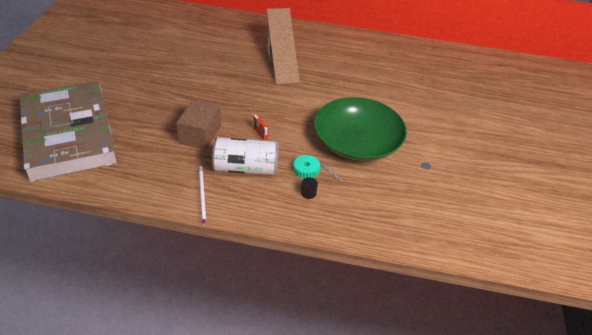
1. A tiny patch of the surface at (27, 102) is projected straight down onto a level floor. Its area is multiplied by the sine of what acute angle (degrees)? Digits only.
90
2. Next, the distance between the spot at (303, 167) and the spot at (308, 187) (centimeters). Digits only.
6.5
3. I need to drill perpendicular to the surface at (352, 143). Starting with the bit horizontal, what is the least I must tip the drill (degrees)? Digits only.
90
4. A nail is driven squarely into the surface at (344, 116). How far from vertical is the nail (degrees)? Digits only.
34
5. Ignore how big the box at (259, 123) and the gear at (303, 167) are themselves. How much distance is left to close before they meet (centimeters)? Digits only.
8.5
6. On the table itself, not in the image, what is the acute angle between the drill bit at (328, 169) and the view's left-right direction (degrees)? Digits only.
48
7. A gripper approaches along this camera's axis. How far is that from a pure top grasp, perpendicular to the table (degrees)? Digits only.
45
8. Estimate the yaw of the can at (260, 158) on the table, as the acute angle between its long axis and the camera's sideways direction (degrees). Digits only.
2
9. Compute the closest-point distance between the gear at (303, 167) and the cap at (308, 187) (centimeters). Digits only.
2.1
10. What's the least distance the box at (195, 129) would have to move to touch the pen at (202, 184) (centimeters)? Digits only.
5.0
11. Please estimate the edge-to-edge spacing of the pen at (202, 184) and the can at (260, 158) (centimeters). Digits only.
2.2
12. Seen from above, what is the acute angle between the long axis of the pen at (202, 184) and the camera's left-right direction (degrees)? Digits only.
80
